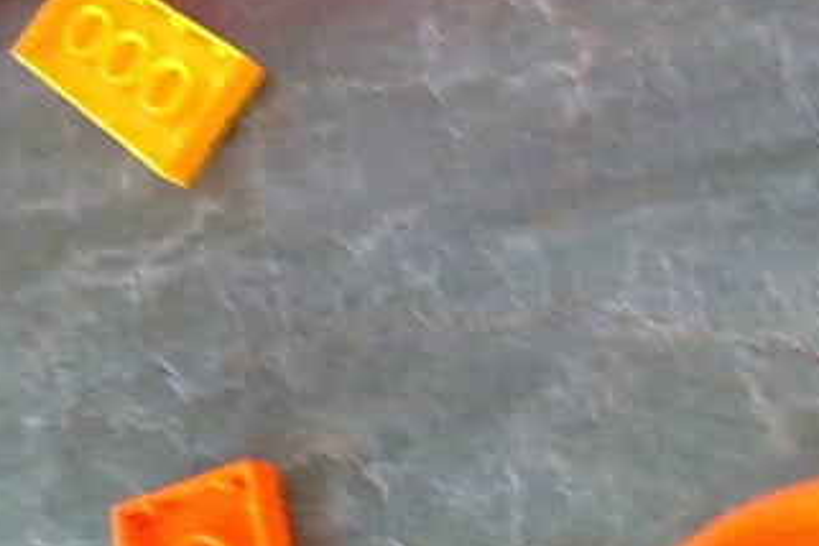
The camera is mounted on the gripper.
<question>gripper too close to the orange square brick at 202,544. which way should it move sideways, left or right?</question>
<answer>Right.</answer>
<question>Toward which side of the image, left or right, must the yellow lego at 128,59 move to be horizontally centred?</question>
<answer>Right.</answer>
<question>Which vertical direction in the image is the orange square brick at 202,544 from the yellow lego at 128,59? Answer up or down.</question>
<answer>Down.</answer>
